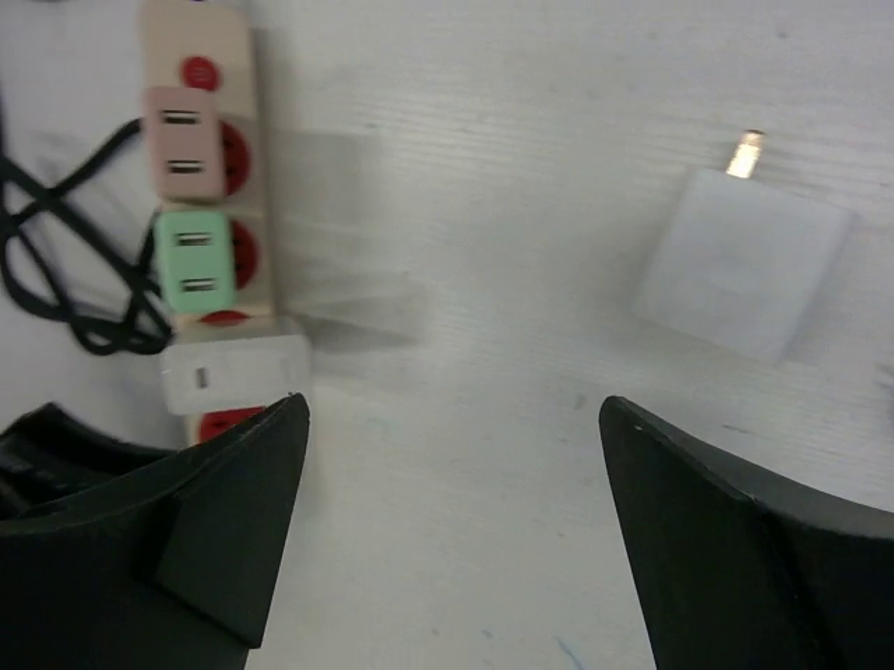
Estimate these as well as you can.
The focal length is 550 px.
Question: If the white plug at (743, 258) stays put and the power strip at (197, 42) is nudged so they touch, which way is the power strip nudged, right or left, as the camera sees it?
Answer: right

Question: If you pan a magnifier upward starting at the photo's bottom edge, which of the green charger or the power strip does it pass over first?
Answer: the green charger

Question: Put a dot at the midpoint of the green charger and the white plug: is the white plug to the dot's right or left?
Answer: right

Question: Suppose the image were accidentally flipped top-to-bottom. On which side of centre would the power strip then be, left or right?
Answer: left

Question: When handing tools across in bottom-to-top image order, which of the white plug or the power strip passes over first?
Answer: the white plug

